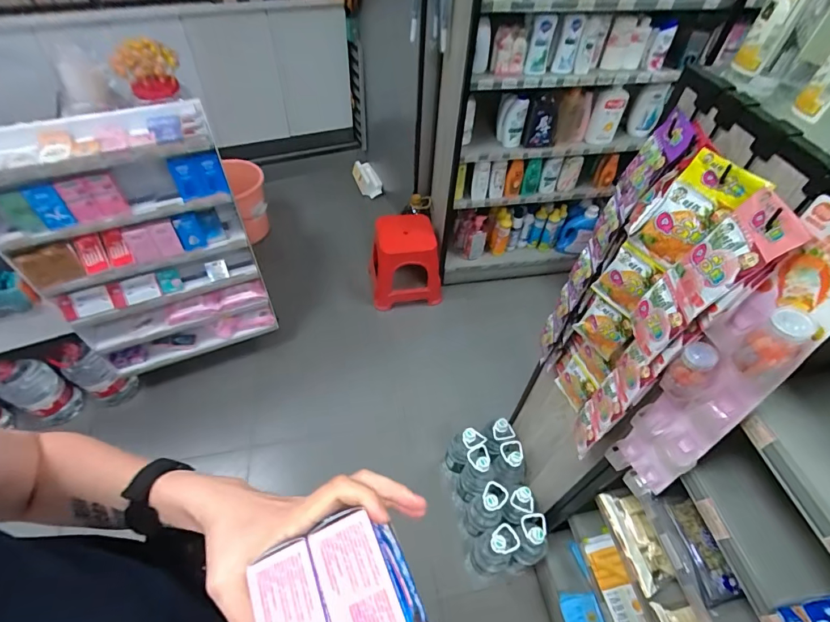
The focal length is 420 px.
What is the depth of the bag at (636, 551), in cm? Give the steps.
Edges: (607, 492), (658, 592)
Physical size ~ 23.6 cm
Size in the image = sqrt((658 - 607)**2 + (592 - 492)**2) = 112 px
Depth = focal length * physical size / size in the image = 420 * 23.6 / 112 = 88.5 cm
